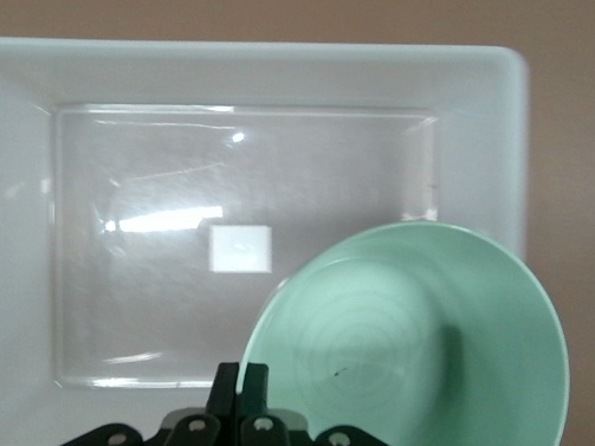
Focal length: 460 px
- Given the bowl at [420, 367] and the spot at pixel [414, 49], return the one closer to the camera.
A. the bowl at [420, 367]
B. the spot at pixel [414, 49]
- A.
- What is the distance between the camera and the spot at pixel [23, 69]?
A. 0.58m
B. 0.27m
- B.
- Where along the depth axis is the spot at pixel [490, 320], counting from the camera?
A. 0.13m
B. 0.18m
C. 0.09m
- B.
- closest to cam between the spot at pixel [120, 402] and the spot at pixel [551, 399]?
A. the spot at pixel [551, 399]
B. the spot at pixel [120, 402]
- A.
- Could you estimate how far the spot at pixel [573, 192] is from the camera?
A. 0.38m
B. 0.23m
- A.
